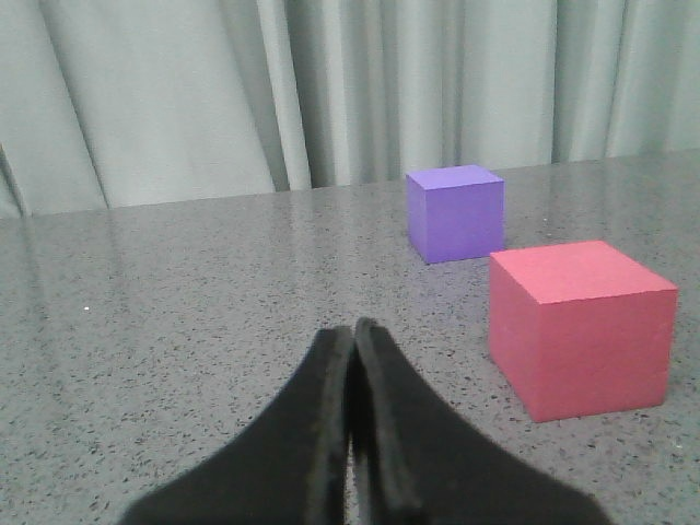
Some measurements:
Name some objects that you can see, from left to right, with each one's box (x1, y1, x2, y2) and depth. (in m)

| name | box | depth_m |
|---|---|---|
| white curtain | [0, 0, 700, 217] | 0.609 |
| purple cube | [406, 165, 504, 264] | 0.401 |
| red cube | [489, 241, 678, 422] | 0.226 |

